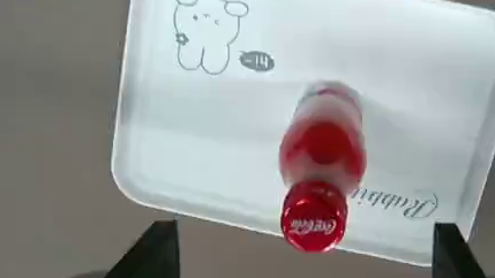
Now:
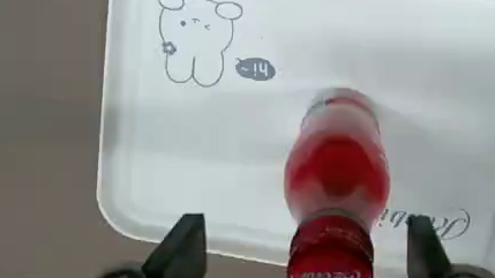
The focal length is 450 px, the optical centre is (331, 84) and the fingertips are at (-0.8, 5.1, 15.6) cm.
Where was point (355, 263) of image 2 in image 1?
[332, 216]
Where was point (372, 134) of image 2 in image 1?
[354, 122]
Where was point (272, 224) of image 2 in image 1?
[264, 198]
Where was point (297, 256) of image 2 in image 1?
[288, 211]
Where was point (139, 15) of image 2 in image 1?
[156, 8]
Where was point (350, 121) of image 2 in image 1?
[337, 110]
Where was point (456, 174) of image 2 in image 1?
[426, 162]
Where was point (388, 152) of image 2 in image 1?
[368, 139]
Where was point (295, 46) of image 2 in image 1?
[294, 43]
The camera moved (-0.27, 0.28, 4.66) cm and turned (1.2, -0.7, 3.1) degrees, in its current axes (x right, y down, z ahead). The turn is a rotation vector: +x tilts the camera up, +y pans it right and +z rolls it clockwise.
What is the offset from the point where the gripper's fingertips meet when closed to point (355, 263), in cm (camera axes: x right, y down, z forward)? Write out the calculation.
Match in image 1: (332, 216)
Lens distortion: small
With the camera's turn undone = (332, 216) rotated by (-1.2, 0.7, -3.1) degrees = (345, 226)
Shift in y = 226 − 263 = -37 px
Pixels from centre = 226 − 84 = 142 px
Depth = (focal length × move down − pixels from centre × move ahead) / shift = (450 × 0.28 − 142 × 4.66) / (-37) = (126 − 661.72) / (-37) = -535.72 / (-37) = 14.5 cm
Right of the camera = (x − centre x) × depth / focal length = (355 − 331) × 14.5 / 450 = 0.8 cm
Down from the camera = (y − centre y) × depth / focal length = (263 − 84) × 14.5 / 450 = 5.8 cm
Offset = (right, down, depth) − fingertips = (0.8, 5.8, 14.5) − (-0.8, 5.1, 15.6) = (1.6, 0.7, -1.1) cm
Would closing now pinch that exact spot? yes
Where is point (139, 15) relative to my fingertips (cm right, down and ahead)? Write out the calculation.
Match in image 1: (156, 8)
Lens distortion: small, but the parallax is too slight for a reliable depth
Depth by eye ≈ 31.5 cm
Right of the camera ≈ -13.6 cm
Down from the camera ≈ -4.9 cm
Offset = (right, down, depth) − fingertips = (-13.6, -4.9, 31.5) − (-0.8, 5.1, 15.6) = (-12.8, -10.0, 15.9) cm
Would closing now pinch that exact spot? no
